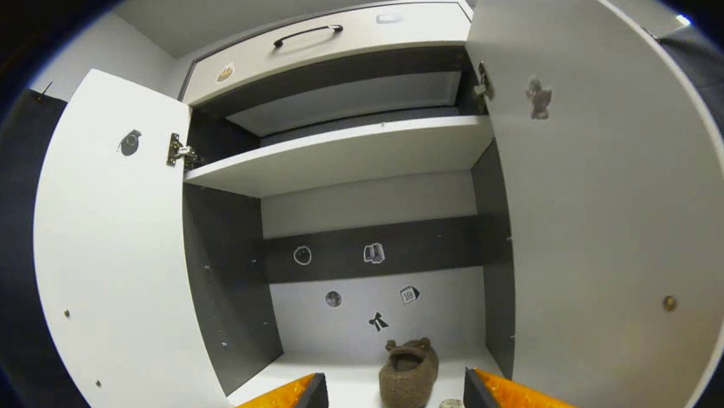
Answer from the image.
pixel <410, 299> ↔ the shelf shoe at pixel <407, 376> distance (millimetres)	266
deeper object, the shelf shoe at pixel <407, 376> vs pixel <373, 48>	pixel <373, 48>
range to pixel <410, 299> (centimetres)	56.3
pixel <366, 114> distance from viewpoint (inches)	24.3
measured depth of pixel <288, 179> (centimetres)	52.7
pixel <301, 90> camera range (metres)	0.451
